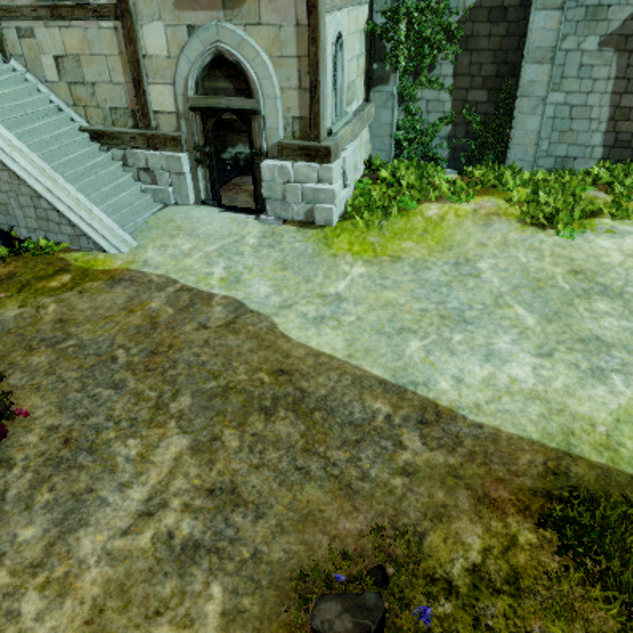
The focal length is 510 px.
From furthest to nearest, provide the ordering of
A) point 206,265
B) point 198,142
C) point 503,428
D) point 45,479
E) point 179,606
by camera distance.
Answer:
1. point 198,142
2. point 206,265
3. point 503,428
4. point 45,479
5. point 179,606

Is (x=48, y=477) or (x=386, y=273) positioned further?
(x=386, y=273)

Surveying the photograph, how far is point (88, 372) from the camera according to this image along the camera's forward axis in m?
7.72

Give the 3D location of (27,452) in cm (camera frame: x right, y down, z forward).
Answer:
(-367, 168, 652)

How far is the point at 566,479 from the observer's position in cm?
615

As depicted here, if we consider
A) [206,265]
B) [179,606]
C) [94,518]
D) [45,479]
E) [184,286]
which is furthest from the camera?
[206,265]

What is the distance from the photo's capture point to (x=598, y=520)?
18.4ft

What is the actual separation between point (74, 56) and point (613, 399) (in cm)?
1282

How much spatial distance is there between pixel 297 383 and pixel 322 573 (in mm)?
2705

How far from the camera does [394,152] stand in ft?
47.0

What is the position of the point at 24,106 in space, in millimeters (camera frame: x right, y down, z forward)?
(-7005, -5070, 11509)

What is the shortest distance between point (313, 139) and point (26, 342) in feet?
21.9

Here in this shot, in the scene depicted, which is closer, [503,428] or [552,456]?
[552,456]

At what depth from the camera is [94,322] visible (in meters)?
8.75

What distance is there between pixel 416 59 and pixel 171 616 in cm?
1311

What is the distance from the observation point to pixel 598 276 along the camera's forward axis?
31.3 feet

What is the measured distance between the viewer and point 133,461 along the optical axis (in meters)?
6.41

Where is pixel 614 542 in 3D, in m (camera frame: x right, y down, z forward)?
(3.00, 2.24, 5.54)

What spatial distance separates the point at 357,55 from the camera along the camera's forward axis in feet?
40.1

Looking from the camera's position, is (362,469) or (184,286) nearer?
(362,469)

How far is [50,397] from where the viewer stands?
730cm

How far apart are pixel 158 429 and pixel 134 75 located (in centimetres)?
839

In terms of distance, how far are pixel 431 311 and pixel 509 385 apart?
1.91m
